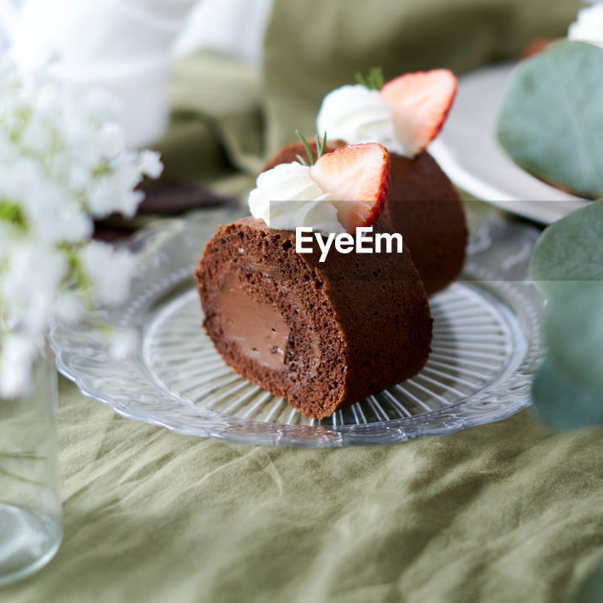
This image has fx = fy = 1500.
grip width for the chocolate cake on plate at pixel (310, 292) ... 83 millimeters
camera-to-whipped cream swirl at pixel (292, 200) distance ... 558 millimeters
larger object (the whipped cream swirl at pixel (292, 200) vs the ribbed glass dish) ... The ribbed glass dish
